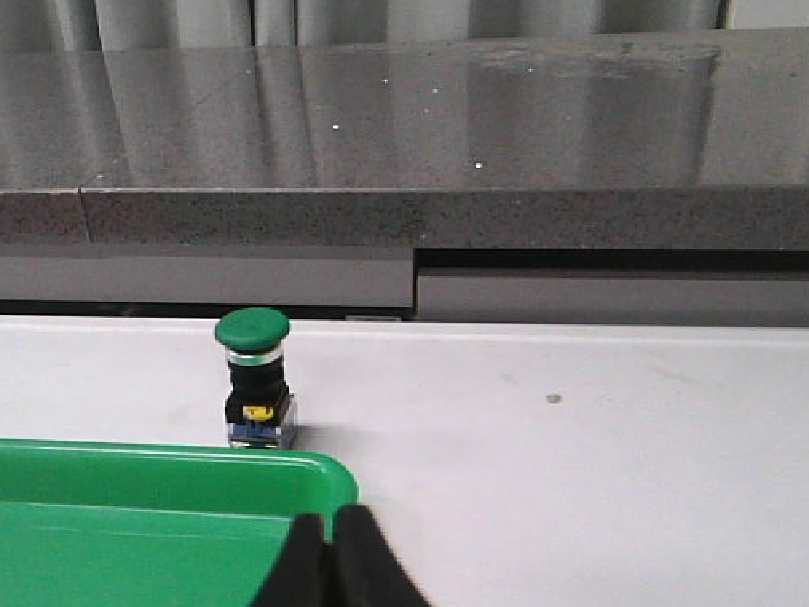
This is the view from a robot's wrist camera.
Query: With respect to the green button at 252,329, does a leftward slide of the gripper in the camera image move it away from it or toward it?
Result: Toward it.
Query: With col = int(2 * x / width), which index would the green button at 252,329 get, column 1 or column 0?
Result: Column 0.
